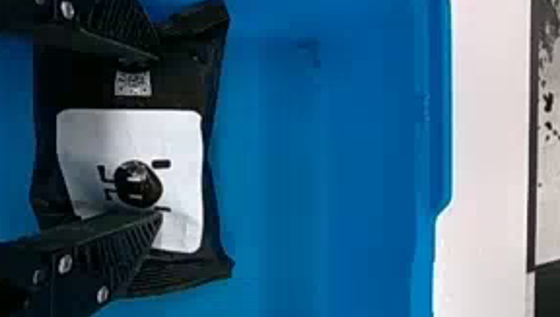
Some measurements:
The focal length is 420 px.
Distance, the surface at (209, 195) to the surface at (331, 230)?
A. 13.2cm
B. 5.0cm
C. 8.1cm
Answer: C.
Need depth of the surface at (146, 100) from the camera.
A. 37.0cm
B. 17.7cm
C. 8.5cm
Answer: B.
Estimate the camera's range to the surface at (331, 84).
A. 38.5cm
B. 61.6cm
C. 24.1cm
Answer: C.
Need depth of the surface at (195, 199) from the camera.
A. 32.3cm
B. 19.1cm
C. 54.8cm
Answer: B.
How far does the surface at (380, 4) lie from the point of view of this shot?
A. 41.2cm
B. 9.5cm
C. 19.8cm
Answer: C.
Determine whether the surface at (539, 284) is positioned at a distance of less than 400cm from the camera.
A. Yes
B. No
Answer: A.
